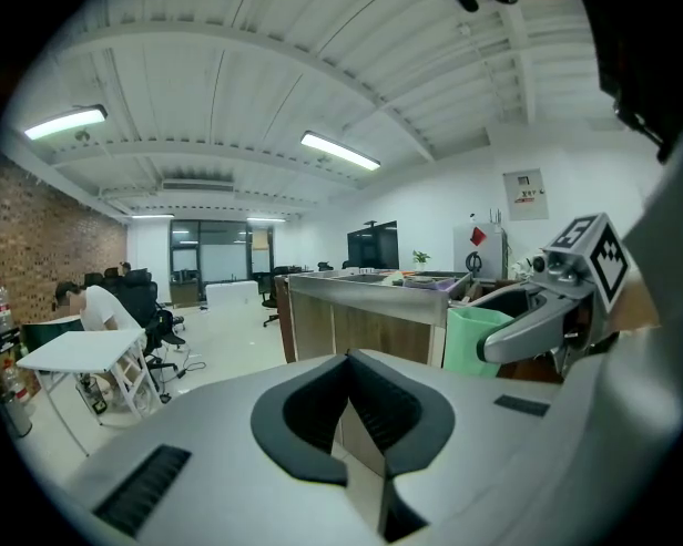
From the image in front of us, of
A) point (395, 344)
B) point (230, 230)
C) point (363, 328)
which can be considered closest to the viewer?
point (395, 344)

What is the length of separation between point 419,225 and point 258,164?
2743mm

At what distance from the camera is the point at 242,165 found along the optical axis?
94.67 inches

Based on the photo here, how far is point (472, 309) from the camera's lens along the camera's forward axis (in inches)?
6.20

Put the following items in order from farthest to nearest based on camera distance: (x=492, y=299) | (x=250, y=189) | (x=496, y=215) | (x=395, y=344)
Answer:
1. (x=250, y=189)
2. (x=496, y=215)
3. (x=395, y=344)
4. (x=492, y=299)

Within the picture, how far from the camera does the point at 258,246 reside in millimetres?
4629

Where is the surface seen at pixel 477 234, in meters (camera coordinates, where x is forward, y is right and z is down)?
(1.402, 1.390, -0.397)

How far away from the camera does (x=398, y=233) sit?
2.796m

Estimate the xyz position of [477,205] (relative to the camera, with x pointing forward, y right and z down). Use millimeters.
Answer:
(1752, 1799, -899)

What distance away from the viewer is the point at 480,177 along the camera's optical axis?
1640mm

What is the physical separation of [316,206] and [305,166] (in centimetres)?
213.1

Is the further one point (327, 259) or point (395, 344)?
point (327, 259)

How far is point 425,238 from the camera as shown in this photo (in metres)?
2.431

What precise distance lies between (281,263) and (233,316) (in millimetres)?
2155

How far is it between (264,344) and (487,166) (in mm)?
3894

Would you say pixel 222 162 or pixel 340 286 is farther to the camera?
pixel 222 162

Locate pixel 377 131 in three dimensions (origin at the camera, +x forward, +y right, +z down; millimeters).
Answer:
(1789, 469, -1889)

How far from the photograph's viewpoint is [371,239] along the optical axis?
2.625 metres

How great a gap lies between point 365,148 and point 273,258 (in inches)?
153.40

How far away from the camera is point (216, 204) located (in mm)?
3712

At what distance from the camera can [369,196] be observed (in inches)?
126.62

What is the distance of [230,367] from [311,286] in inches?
69.24

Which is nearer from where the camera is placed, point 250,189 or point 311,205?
point 250,189
